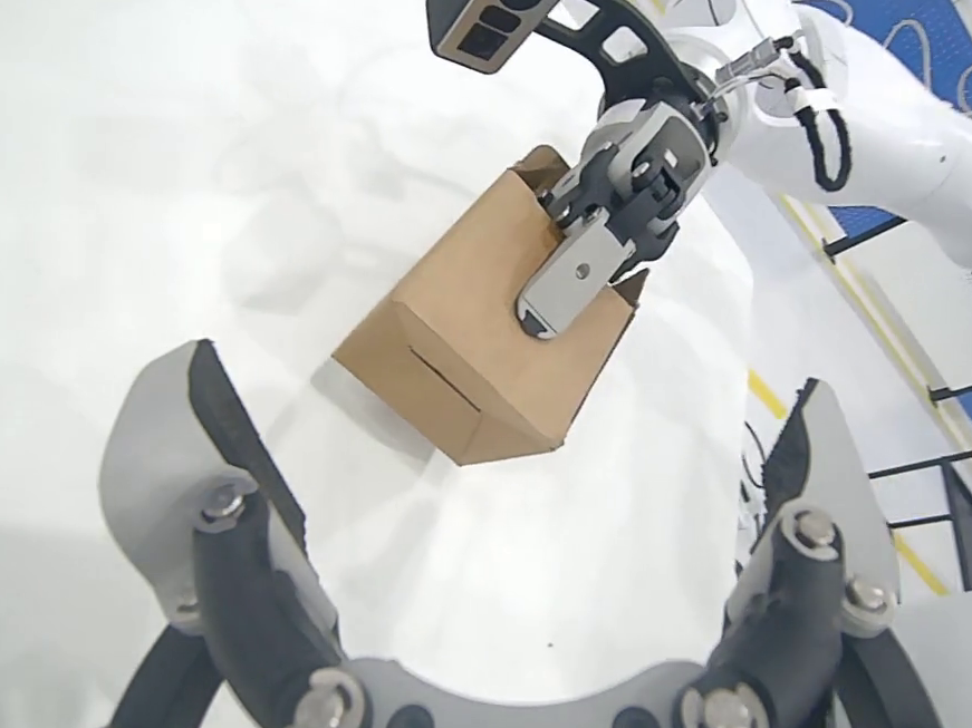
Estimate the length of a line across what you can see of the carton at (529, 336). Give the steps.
Actual size ~ 8.1 cm
Endpoints: (434, 245), (588, 392)
Apparent size = sqrt((588 - 434)**2 + (392 - 245)**2) = 213 px
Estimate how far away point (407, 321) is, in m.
0.18
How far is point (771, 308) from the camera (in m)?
2.36
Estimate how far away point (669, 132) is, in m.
0.22
